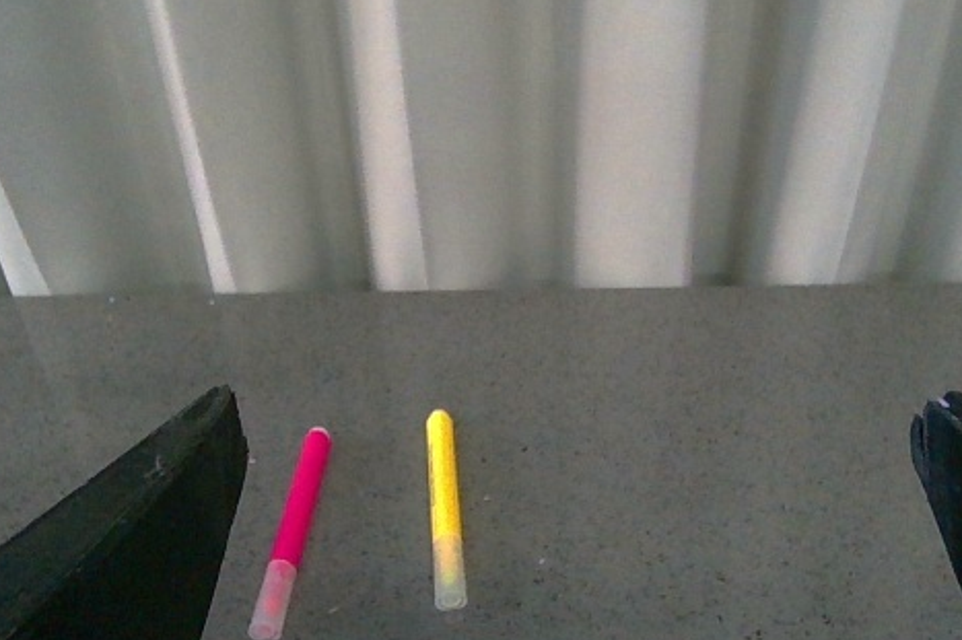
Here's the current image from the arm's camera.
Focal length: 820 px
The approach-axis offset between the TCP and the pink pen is 22 cm.
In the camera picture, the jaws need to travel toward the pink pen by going down.
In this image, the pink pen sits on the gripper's left.
